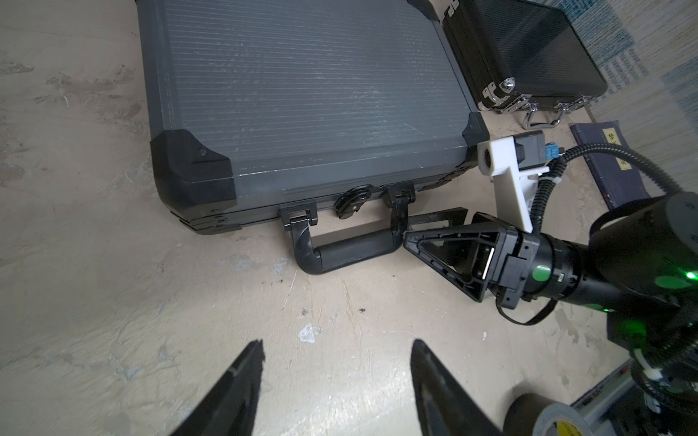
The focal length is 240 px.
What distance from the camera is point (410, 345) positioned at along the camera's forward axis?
10.67 inches

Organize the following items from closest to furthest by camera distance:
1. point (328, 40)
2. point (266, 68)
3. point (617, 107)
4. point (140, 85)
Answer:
point (266, 68) → point (328, 40) → point (140, 85) → point (617, 107)

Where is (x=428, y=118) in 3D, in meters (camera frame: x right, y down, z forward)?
(0.089, -0.086, 0.241)

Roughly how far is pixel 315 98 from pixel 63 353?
27.0cm

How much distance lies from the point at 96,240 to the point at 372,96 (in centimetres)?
27.1

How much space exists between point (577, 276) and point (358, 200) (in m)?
0.20

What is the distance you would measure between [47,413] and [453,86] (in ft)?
1.44

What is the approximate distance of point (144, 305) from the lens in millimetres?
210

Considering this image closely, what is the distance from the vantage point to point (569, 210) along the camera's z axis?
16.89 inches

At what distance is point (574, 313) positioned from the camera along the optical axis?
1.185 feet

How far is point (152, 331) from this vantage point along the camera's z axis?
8.11 inches

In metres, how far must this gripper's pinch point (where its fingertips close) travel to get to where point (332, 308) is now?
0.17

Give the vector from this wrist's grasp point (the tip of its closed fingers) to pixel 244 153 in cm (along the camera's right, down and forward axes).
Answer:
(-6.6, -8.9, 7.8)

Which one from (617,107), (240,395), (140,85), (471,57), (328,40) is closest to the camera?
(240,395)

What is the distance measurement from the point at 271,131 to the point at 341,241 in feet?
0.42

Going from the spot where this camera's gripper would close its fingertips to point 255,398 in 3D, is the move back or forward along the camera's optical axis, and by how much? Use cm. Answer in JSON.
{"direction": "back", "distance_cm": 2.5}

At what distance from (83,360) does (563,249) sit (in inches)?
15.95

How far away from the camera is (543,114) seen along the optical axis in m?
0.48

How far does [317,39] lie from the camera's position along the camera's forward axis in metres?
0.22

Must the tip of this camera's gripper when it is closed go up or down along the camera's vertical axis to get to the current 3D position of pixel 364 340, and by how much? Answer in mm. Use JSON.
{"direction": "down", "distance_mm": 77}

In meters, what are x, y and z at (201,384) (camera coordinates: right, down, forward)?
(-0.114, 0.137, 0.206)

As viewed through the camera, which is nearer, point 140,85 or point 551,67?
point 140,85

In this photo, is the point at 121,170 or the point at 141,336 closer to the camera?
the point at 141,336

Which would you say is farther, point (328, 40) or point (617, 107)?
point (617, 107)

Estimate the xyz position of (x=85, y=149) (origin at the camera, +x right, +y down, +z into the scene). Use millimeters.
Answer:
(-238, -55, 230)

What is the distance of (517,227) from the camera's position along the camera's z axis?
0.729ft

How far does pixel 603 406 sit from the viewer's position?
0.33 meters
